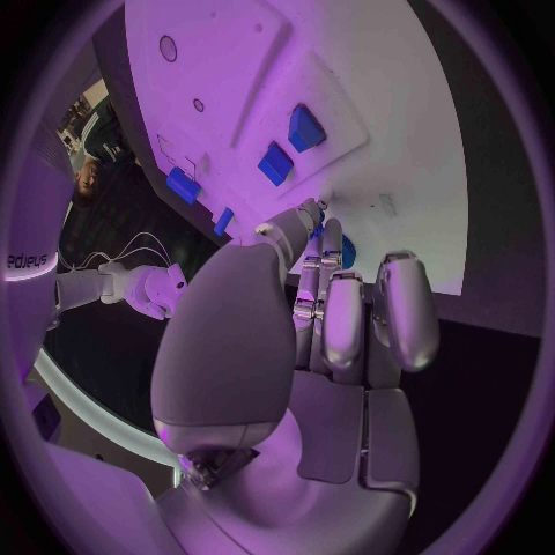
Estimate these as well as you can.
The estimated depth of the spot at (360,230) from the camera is 14.0 cm.
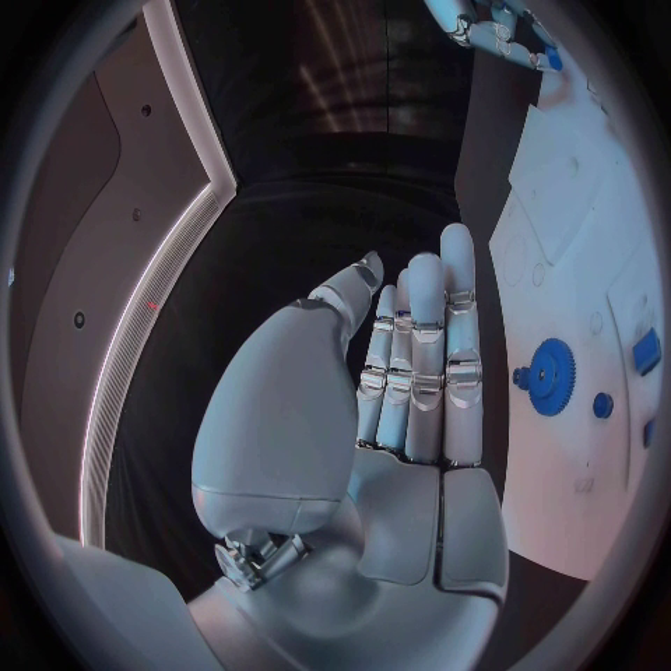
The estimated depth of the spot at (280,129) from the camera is 90.8 cm.
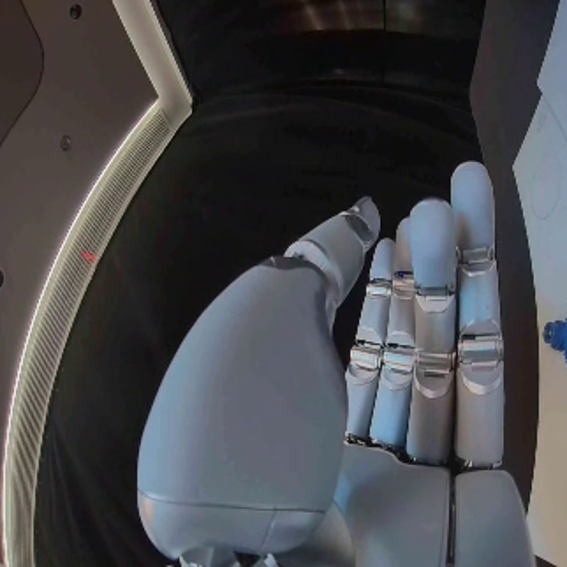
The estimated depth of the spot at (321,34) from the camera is 87.7 cm.
